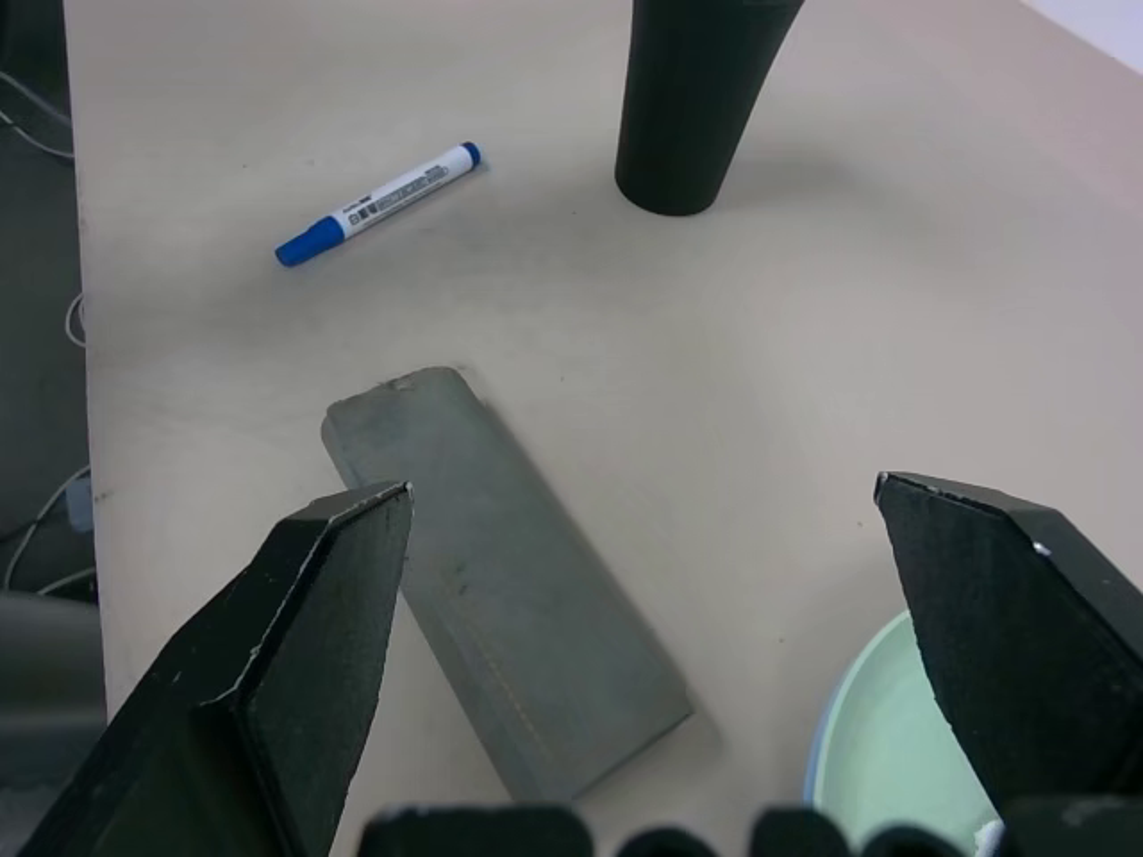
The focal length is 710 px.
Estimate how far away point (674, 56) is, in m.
0.313
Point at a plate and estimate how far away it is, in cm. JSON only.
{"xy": [895, 768], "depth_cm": 21.1}
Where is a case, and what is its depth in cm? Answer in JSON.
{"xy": [500, 606], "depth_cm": 22.2}
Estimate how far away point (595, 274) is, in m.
0.347
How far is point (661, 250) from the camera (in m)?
0.362
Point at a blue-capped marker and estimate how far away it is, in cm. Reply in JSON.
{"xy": [377, 202], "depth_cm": 35.4}
